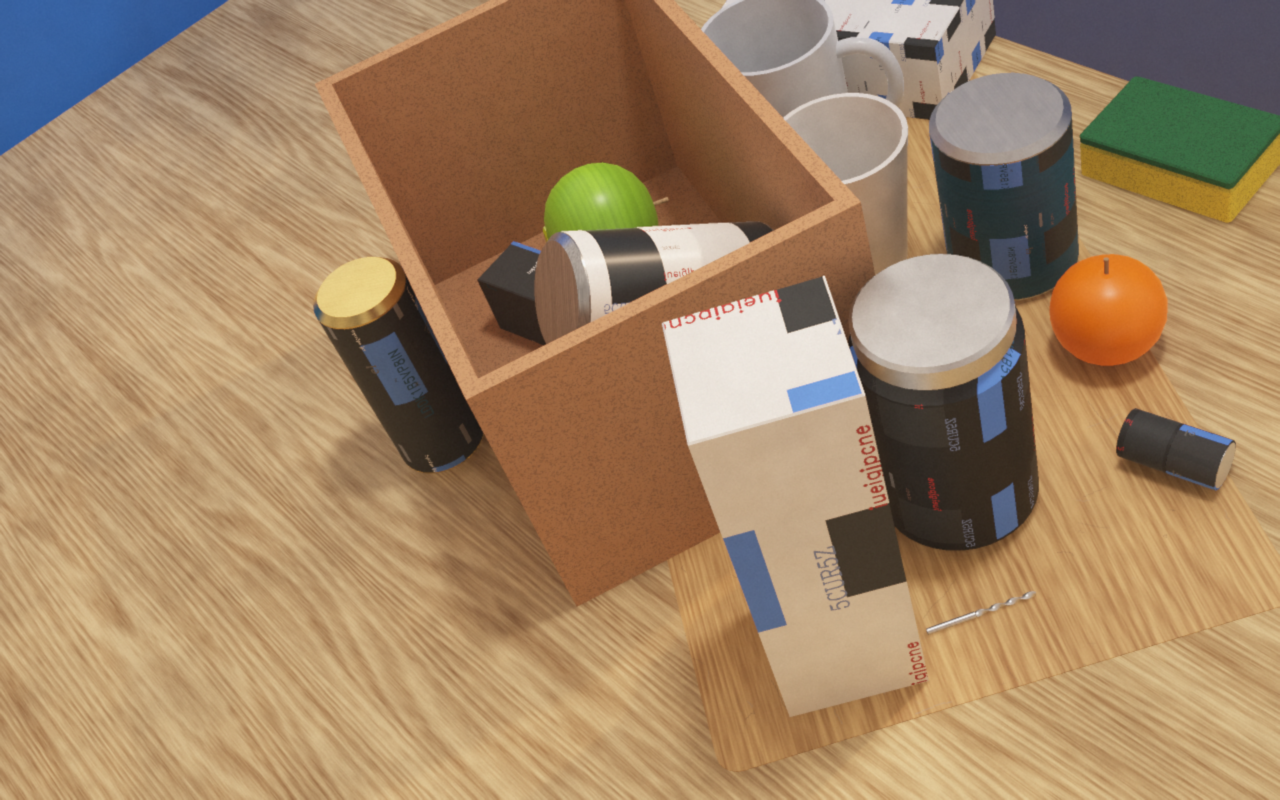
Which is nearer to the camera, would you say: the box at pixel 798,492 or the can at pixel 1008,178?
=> the box
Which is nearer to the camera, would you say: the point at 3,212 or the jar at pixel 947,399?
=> the jar at pixel 947,399
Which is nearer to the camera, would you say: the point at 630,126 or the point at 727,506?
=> the point at 727,506
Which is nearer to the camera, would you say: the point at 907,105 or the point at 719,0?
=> the point at 907,105
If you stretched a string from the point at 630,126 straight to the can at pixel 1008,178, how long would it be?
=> 28.2cm
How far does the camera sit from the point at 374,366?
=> 77.9cm
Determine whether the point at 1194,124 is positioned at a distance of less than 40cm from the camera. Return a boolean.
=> false
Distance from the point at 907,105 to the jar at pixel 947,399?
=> 36.7cm
